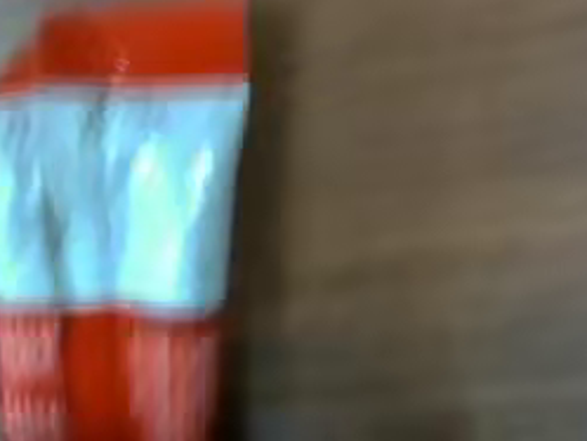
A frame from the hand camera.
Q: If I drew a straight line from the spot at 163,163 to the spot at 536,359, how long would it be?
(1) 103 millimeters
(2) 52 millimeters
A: 2
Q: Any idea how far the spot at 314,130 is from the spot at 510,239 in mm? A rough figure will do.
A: 27 millimeters
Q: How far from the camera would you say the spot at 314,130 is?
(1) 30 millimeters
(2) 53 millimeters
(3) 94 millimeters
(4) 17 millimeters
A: 3
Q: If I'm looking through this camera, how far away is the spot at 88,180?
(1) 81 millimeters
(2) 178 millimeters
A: 1
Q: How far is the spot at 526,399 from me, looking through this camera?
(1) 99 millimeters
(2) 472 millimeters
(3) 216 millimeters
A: 1
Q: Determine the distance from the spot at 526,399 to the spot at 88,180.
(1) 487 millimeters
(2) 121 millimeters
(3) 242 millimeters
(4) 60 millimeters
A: 4
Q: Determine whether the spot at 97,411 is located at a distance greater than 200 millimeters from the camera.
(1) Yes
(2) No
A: 2
